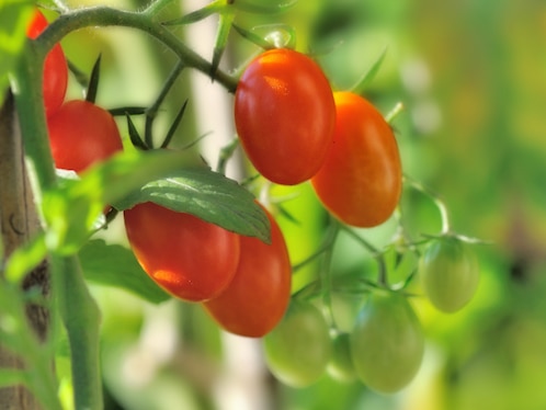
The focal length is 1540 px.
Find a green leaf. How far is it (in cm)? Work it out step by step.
Location: (205, 201)
Endpoints: (113, 202), (265, 216)
Apparent size = √((265 − 113)² + (216 − 202)²) = 153 px
Physical size ≈ 4.2 cm
Depth = focal length × physical size ÷ apparent size = 1540 × 4.2 ÷ 153 = 42.3 cm
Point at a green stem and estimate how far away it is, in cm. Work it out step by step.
Location: (132, 23)
Endpoints: (59, 16), (237, 80)
Apparent size = √((237 − 59)² + (80 − 16)²) = 189 px
Physical size ≈ 5.1 cm
Depth = focal length × physical size ÷ apparent size = 1540 × 5.1 ÷ 189 = 41.6 cm
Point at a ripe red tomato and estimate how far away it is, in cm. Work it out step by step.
Location: (284, 115)
Endpoints: (279, 49), (291, 184)
Apparent size = √((291 − 279)² + (184 − 49)²) = 136 px
Physical size ≈ 3.9 cm
Depth = focal length × physical size ÷ apparent size = 1540 × 3.9 ÷ 136 = 44.2 cm
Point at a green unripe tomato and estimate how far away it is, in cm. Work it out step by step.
Location: (387, 342)
Endpoints: (386, 393), (387, 291)
Apparent size = √((387 − 386)² + (393 − 291)²) = 102 px
Physical size ≈ 3.4 cm
Depth = focal length × physical size ÷ apparent size = 1540 × 3.4 ÷ 102 = 51.3 cm
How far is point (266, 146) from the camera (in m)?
0.439
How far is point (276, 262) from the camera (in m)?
0.468
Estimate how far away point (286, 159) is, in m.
0.437
